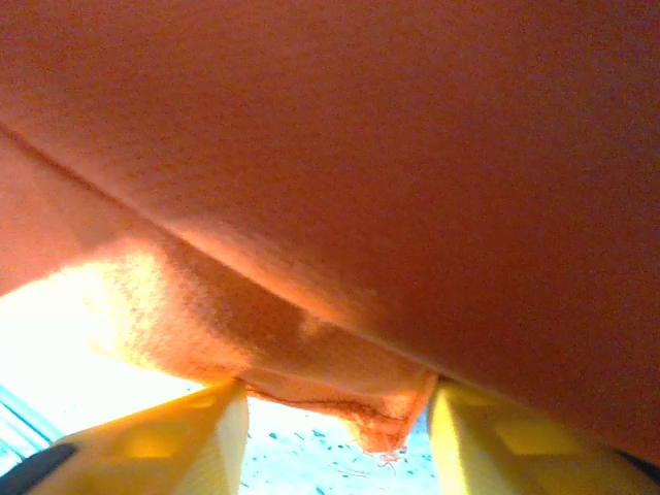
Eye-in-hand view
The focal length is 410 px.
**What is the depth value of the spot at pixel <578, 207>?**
63 mm

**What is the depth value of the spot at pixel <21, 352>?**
179 mm

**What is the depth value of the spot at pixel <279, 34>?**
69 mm

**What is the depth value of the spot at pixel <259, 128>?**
73 mm

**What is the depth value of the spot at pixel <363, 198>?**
72 mm

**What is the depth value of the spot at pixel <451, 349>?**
77 mm

